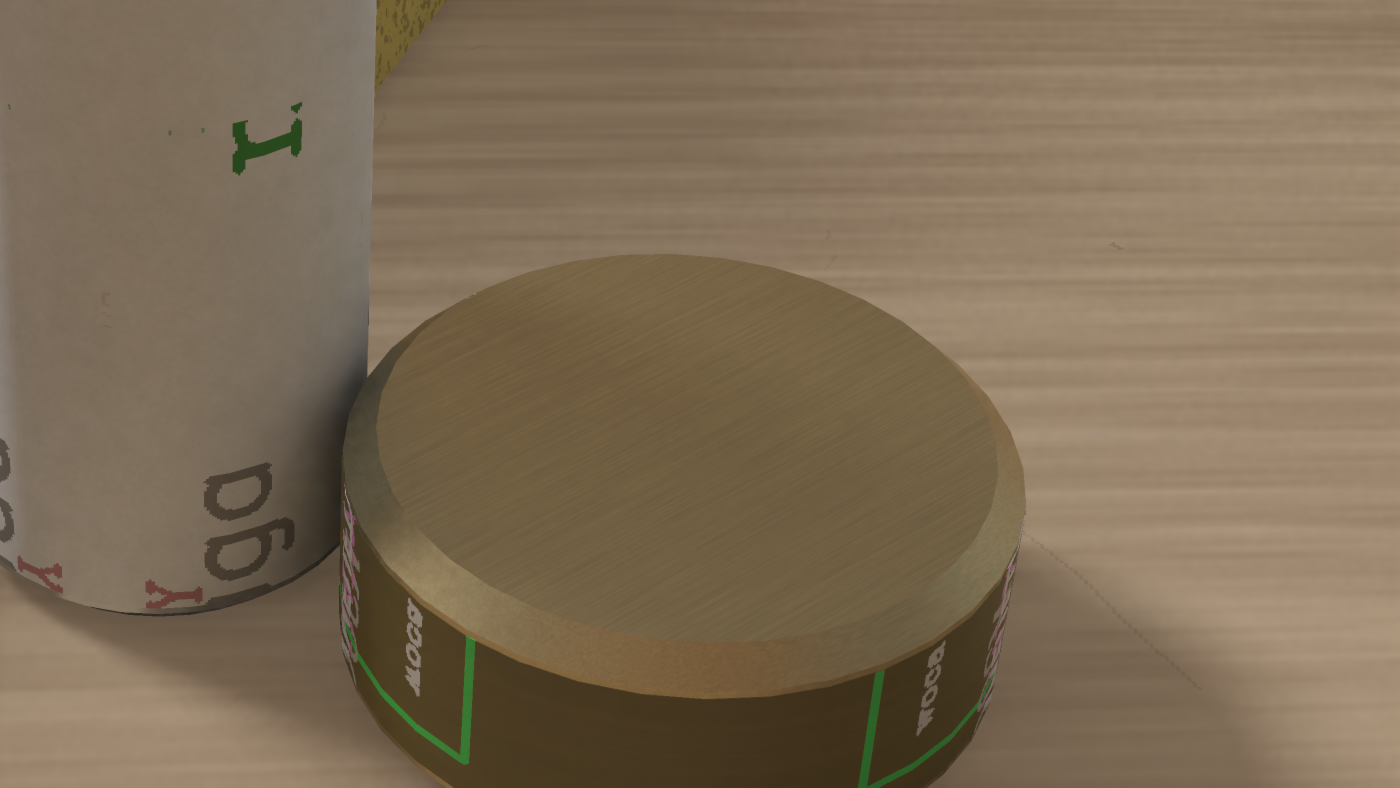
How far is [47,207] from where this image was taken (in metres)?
0.386

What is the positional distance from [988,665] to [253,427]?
0.313 feet

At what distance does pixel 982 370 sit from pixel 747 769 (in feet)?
0.373

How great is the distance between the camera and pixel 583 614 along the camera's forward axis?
382 mm

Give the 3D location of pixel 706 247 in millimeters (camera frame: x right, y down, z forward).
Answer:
(1, -22, 504)

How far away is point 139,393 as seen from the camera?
1.315 feet

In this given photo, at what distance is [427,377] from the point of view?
415mm

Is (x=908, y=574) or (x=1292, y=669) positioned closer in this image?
(x=908, y=574)

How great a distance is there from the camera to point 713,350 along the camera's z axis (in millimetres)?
424

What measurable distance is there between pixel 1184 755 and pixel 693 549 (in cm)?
7.5

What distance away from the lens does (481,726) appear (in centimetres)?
39.2

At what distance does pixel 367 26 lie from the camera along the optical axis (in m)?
0.394

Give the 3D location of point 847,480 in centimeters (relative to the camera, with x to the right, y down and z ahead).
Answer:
(1.8, 1.1, 40.5)

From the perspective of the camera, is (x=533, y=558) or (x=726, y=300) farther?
(x=726, y=300)

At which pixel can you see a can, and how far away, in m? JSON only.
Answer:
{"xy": [675, 535], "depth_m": 0.395}

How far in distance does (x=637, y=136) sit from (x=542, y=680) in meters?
0.162

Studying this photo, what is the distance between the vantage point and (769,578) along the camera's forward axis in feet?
1.279

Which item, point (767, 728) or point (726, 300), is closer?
point (767, 728)
